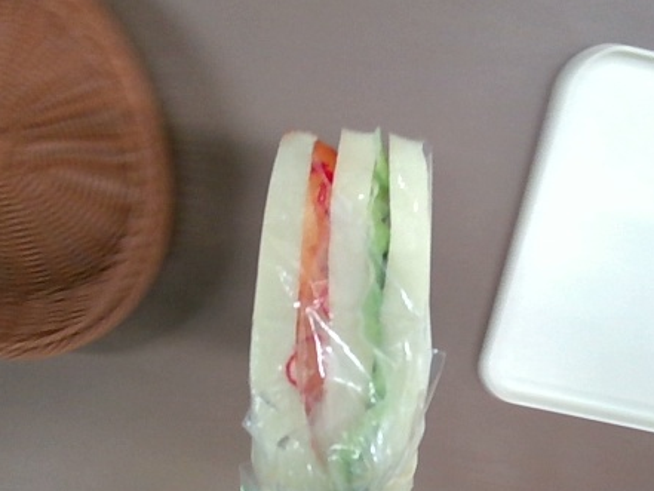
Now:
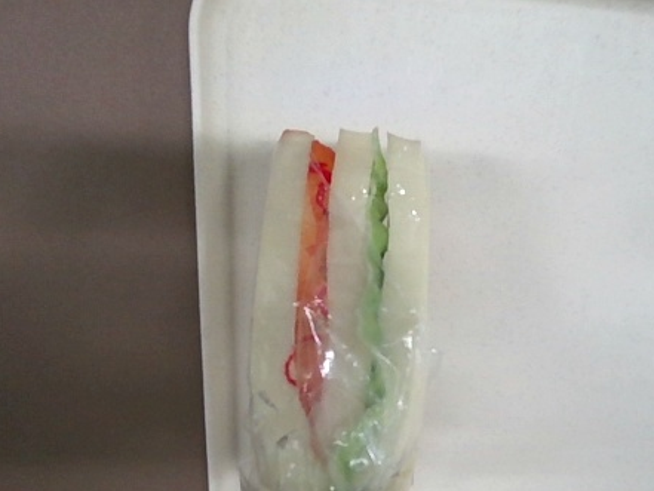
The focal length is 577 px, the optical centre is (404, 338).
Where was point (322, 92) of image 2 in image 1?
[620, 126]
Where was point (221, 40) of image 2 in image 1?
[572, 91]
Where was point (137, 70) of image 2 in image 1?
[520, 101]
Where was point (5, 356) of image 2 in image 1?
hidden
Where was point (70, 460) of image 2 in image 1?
hidden
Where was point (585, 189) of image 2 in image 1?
out of view
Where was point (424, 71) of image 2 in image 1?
out of view
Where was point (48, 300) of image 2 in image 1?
hidden
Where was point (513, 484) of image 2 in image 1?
out of view
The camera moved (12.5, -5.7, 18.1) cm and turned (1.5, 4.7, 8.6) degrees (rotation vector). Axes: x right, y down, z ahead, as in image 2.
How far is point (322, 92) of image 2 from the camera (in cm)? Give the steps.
Match in image 1: (620, 126)
Lens distortion: small
Corrected for the turn = (620, 126) rotated by (-1.5, -4.7, -8.6) degrees = (534, 123)
Shift in x = 534 - 322 = 212 px
Pixels from centre = 534 - 404 = 130 px
Depth = (focal length * move right - pixels from centre * move ahead) / shift = (577 * 12.5 - 130 * 18.1) / 212 = (7212.5 - 2353) / 212 = 4859.5 / 212 = 22.9 cm
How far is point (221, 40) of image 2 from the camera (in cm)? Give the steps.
Match in image 1: (572, 91)
Lens distortion: small
Corrected for the turn = (572, 91) rotated by (-1.5, -4.7, -8.6) degrees = (484, 95)
Shift in x = 484 - 221 = 263 px
Pixels from centre = 484 - 404 = 80 px
Depth = (focal length * move right - pixels from centre * move ahead) / shift = (577 * 12.5 - 80 * 18.1) / 263 = (7212.5 - 1448) / 263 = 5764.5 / 263 = 21.9 cm
